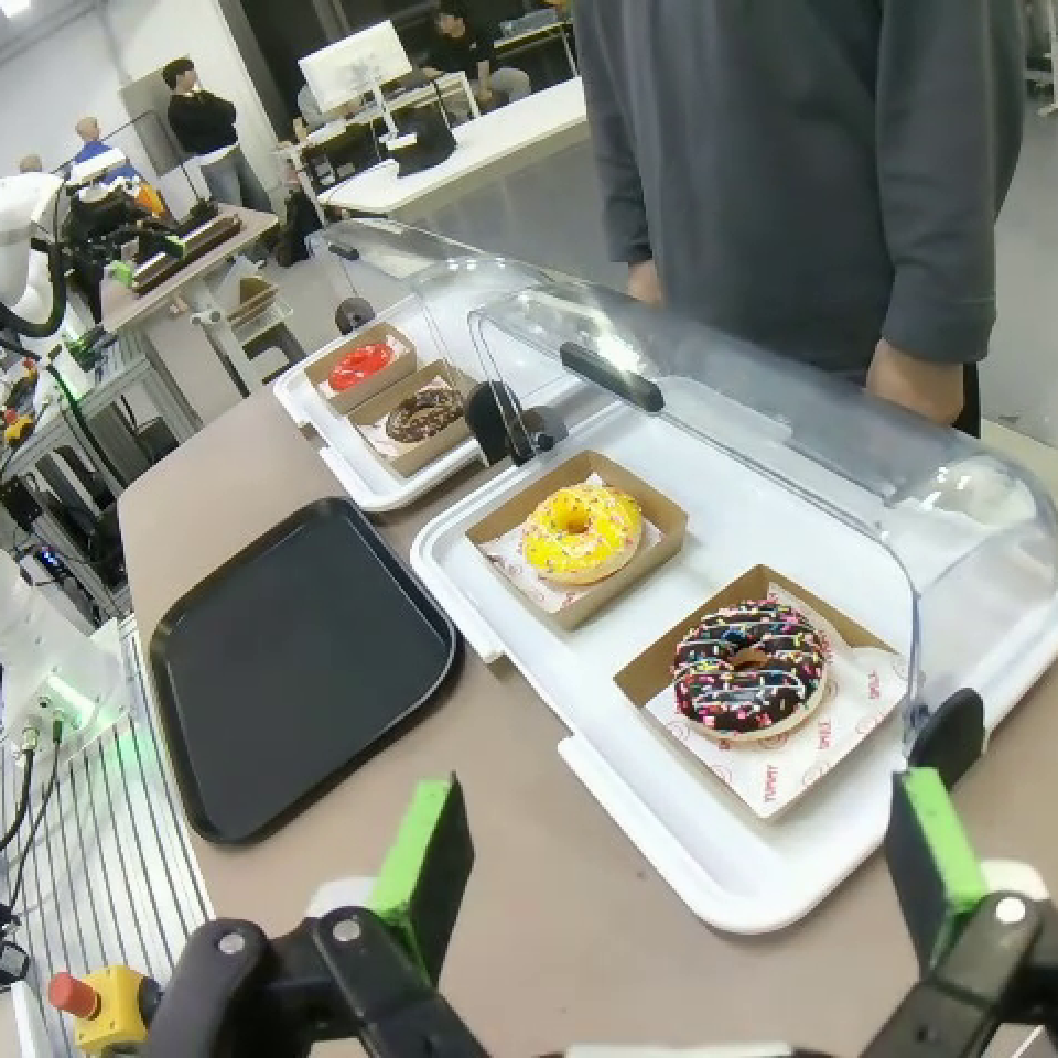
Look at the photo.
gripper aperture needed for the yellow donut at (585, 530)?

about 3.5 inches

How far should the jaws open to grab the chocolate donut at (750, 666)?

about 3.6 inches

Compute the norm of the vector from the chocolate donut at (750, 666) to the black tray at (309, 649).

about 15.5 inches

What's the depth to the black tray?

about 25.0 inches

